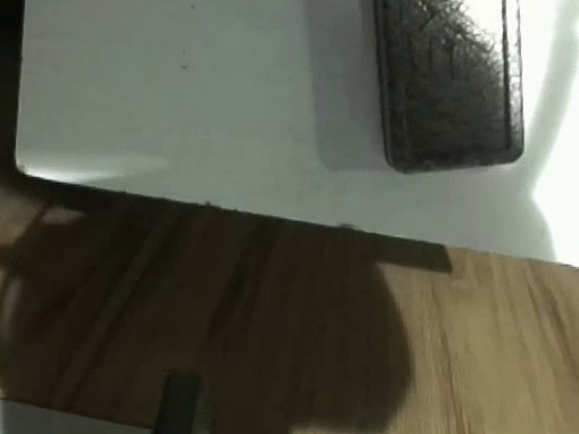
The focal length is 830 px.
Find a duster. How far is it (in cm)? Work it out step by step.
Location: (449, 61)
Edge pixels: (376, 38), (518, 31)
Size in pixels = sqrt((518 - 376)^2 + (38 - 31)^2) = 142 px
True size ≈ 5.2 cm
Distance from the camera = focal length * true size / size in pixels = 830 * 5.2 / 142 = 30.4 cm
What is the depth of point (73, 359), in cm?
55.1
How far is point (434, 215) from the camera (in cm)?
35.0
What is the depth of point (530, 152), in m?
0.34
